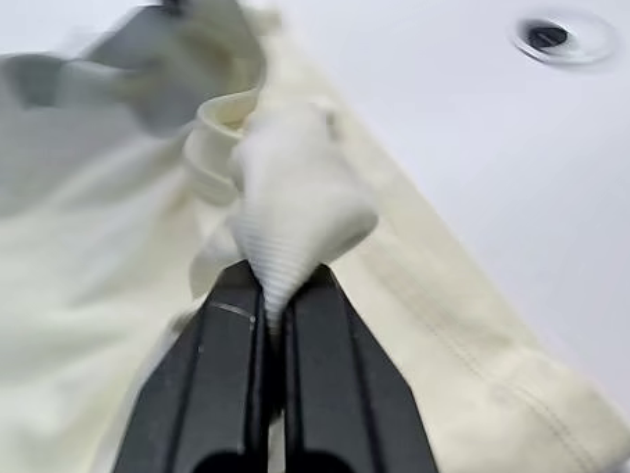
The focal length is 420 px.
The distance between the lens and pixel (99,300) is 16.5 cm.
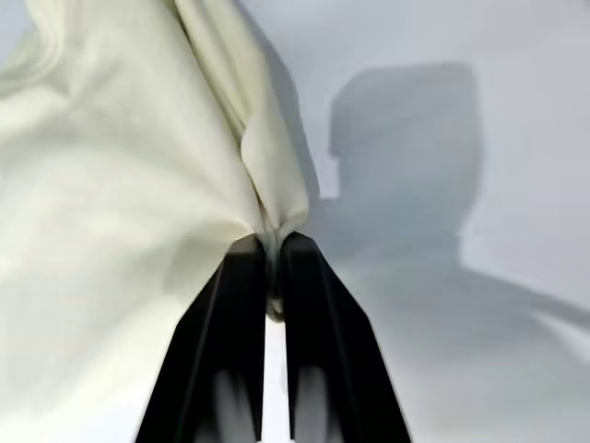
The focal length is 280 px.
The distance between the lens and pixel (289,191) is 9.2 cm.
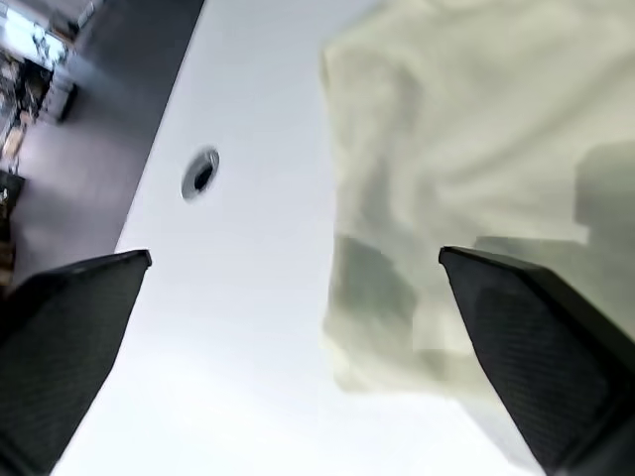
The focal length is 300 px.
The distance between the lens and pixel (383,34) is 21.4 cm.
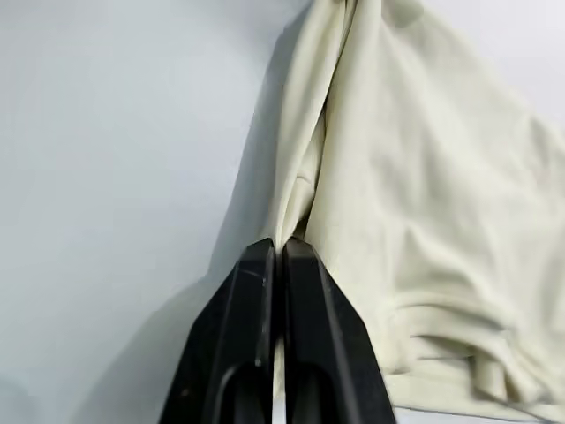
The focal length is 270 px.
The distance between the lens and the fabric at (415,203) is 13.0 cm.
